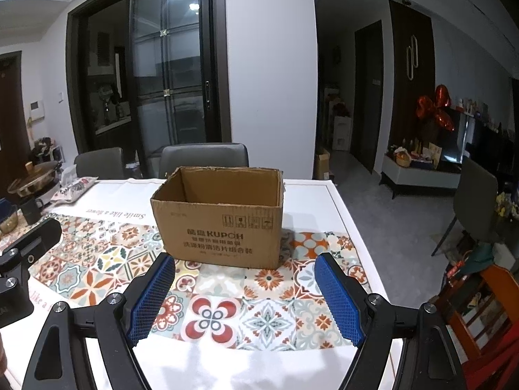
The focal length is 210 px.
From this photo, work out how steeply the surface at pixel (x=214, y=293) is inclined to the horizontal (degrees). Approx. 0 deg
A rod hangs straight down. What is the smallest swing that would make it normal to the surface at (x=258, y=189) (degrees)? Approx. 89 deg
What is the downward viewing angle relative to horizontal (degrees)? Approx. 29 deg
